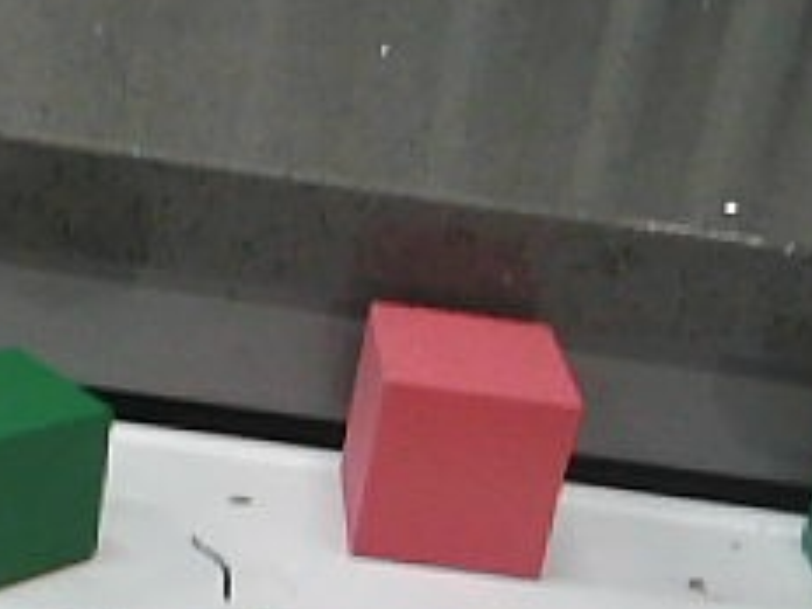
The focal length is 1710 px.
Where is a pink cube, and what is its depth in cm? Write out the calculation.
Location: (470, 404)
Endpoints: (444, 566), (479, 316)
Apparent size = √((479 - 444)² + (566 - 316)²) = 252 px
Actual size ≈ 8.2 cm
Depth = focal length × actual size / apparent size = 1710 × 8.2 / 252 = 55.6 cm
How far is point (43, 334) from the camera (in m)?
0.586
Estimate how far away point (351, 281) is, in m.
0.572
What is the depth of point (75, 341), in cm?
58.7
